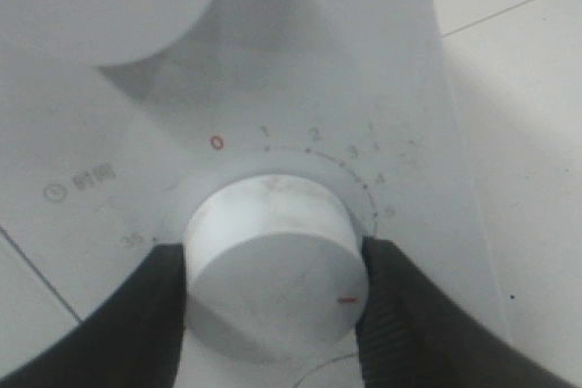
Input: width of the round button seen at [276, 271]?
Output: The round button seen at [276, 271] measures 33 mm across.
Input: What is the depth value of the round button seen at [276, 271]?
Output: In camera coordinates, the round button seen at [276, 271] has a depth of 106 mm.
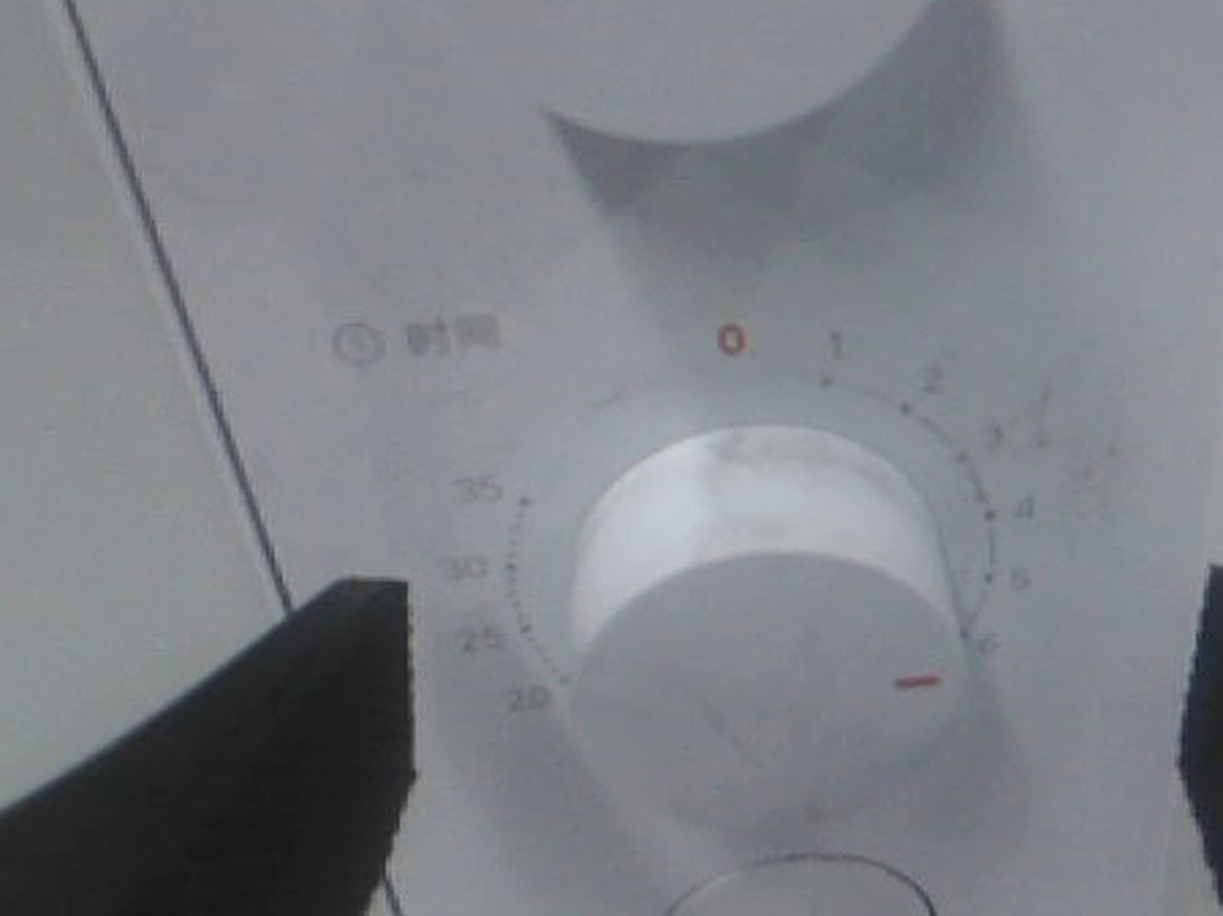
Input: width of the timer knob seen at [765, 637]?
Output: The timer knob seen at [765, 637] measures 34 mm across.
Input: What is the depth value of the timer knob seen at [765, 637]?
Output: In camera coordinates, the timer knob seen at [765, 637] has a depth of 120 mm.
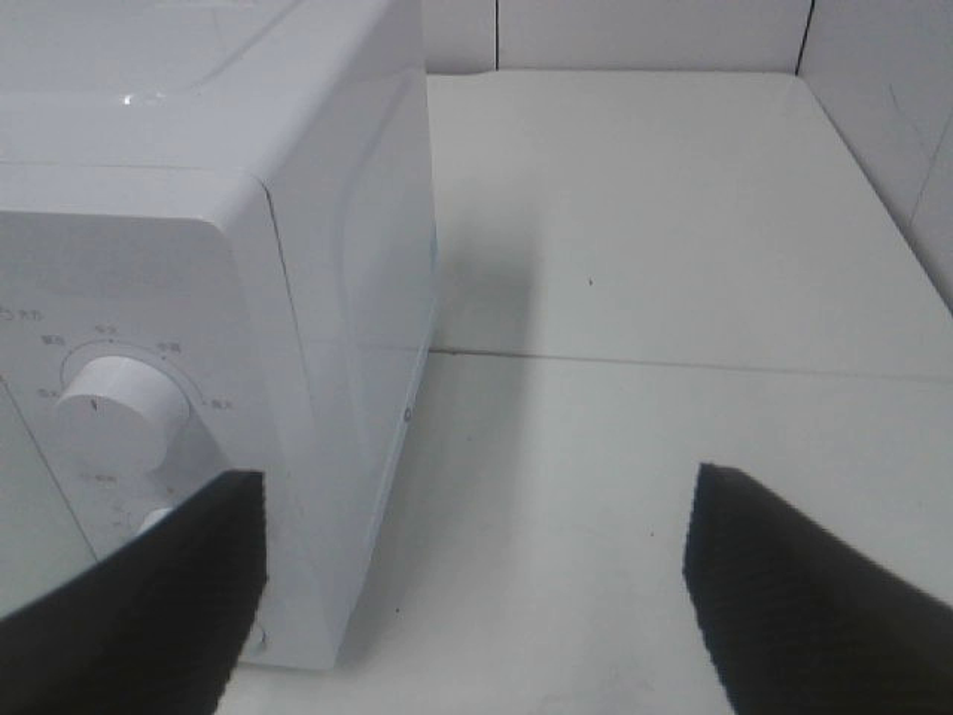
Input: What is the depth value of the round button seen at [121, 410]?
Output: In camera coordinates, the round button seen at [121, 410] has a depth of 229 mm.
